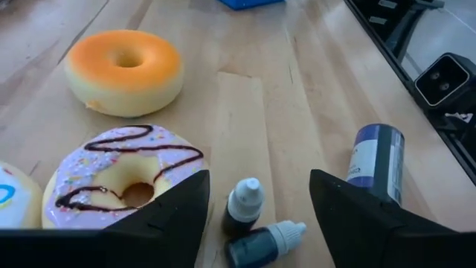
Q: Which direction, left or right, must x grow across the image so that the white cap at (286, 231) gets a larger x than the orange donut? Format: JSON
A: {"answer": "right"}
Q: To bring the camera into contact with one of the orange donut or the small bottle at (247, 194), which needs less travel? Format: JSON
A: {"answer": "the small bottle"}
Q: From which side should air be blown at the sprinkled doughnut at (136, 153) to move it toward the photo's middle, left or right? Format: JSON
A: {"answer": "left"}
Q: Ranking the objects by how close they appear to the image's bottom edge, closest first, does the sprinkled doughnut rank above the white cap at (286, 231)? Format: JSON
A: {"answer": "no"}
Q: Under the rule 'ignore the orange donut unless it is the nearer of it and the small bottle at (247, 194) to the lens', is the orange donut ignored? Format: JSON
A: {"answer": "yes"}
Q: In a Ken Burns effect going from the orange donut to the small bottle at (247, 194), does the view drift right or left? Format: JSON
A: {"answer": "right"}
